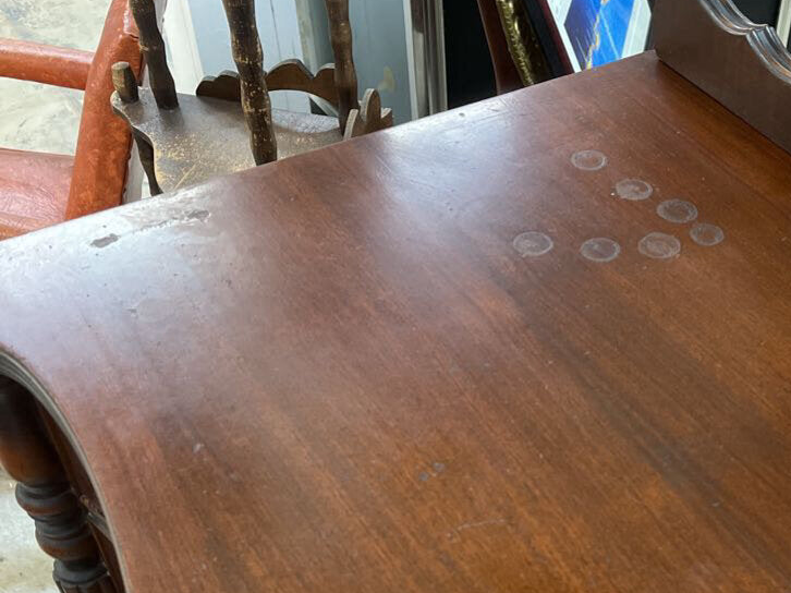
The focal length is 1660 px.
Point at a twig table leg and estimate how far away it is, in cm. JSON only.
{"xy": [250, 71], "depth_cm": 195.8}
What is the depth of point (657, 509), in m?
1.383
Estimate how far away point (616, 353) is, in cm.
149.4
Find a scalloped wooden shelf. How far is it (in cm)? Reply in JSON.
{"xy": [214, 136], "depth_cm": 228.7}
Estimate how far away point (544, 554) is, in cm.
135.6
